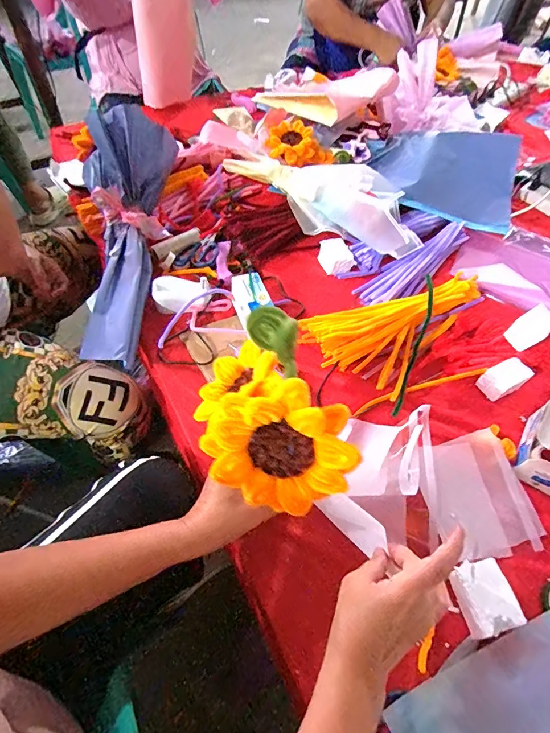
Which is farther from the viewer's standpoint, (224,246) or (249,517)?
(224,246)

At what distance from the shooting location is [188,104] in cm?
118.6

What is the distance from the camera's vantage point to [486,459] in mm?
520

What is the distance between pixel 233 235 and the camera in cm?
74.0

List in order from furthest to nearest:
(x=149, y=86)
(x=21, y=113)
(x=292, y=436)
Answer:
(x=21, y=113) → (x=149, y=86) → (x=292, y=436)

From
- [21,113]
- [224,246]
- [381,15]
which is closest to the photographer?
[224,246]

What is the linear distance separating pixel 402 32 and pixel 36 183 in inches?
64.63

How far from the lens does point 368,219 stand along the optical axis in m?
0.671

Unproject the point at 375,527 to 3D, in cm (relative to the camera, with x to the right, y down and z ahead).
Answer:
(10.9, 17.5, 41.2)

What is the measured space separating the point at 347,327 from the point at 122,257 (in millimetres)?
433

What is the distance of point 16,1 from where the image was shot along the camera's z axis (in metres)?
1.387

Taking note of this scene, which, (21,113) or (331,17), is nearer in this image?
(331,17)

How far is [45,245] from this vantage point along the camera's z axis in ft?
2.661

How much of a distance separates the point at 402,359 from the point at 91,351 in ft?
1.602

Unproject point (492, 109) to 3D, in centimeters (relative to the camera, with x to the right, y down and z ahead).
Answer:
(64.2, -75.9, 112.0)

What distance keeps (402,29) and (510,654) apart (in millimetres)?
1696

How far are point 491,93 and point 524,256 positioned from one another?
2.482ft

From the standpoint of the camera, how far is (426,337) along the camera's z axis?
644 mm

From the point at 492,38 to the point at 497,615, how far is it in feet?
5.077

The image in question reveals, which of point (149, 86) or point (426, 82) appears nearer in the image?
point (426, 82)

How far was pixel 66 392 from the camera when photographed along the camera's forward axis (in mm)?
601

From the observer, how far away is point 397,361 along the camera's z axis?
2.027ft

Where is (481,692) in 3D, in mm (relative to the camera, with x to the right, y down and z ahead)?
(209, 330, 384)
